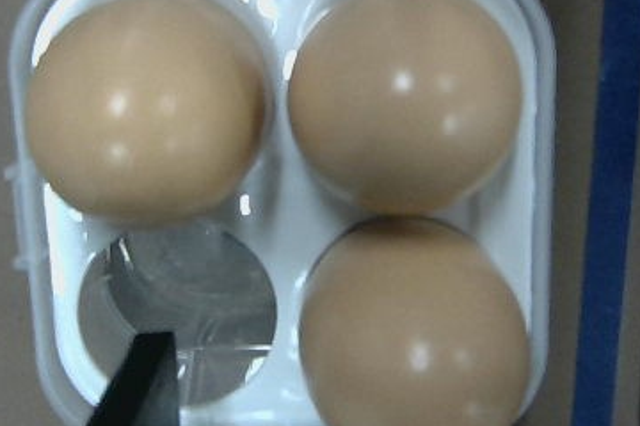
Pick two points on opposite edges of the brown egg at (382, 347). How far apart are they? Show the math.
True size ≈ 4.0 cm
Edges: (301, 347), (527, 347)
Apparent size = 527 − 301 = 226 px
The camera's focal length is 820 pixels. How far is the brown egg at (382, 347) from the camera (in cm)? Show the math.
Depth = focal length × true size ÷ apparent size = 820 × 4.0 ÷ 226 = 14.5 cm
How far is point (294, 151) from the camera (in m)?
0.162
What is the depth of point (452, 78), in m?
0.133
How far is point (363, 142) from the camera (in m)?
0.135
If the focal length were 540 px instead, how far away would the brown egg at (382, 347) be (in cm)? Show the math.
Depth = focal length × true size ÷ apparent size = 540 × 4.0 ÷ 226 = 9.6 cm
